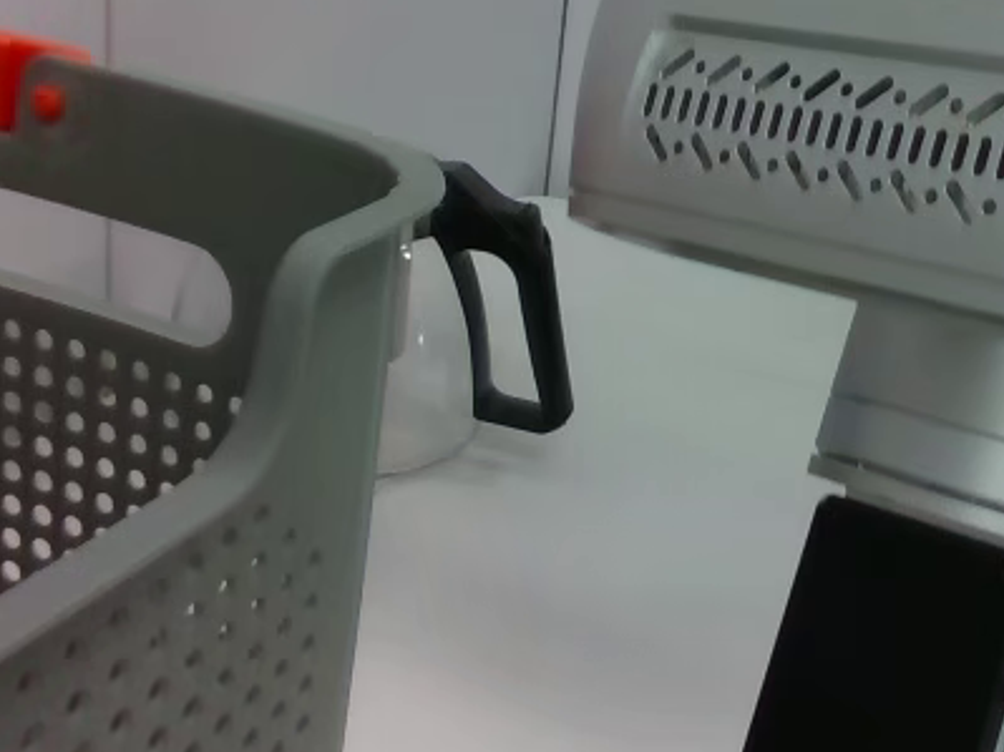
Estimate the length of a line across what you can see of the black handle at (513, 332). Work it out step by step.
Actual size ≈ 11.6 cm
Opposite edges: (460, 161), (545, 432)
Size in pixels = √((545 - 460)² + (432 - 161)²) = 284 px
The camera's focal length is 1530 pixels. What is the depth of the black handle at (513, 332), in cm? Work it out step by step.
Depth = focal length × actual size / size in pixels = 1530 × 11.6 / 284 = 62.5 cm
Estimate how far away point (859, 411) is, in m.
0.27
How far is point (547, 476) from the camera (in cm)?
62.2
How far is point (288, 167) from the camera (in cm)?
35.7
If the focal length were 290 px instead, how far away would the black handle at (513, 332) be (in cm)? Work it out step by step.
Depth = focal length × actual size / size in pixels = 290 × 11.6 / 284 = 11.8 cm
